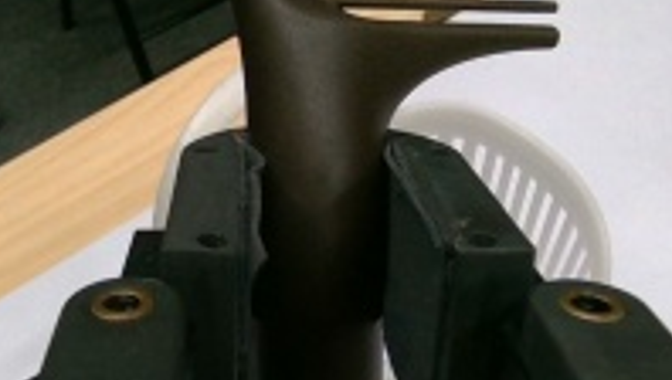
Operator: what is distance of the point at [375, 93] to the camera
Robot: 9.8 centimeters
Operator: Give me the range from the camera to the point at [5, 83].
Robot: 138.8 centimeters
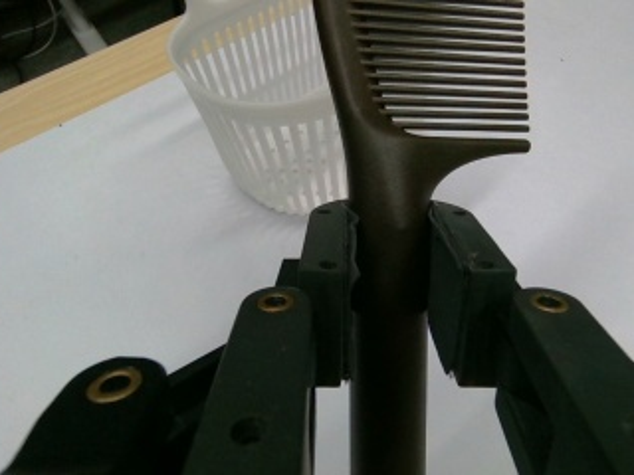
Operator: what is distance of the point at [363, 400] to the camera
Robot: 9.7 centimeters
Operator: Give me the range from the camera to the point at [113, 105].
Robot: 32.3 centimeters
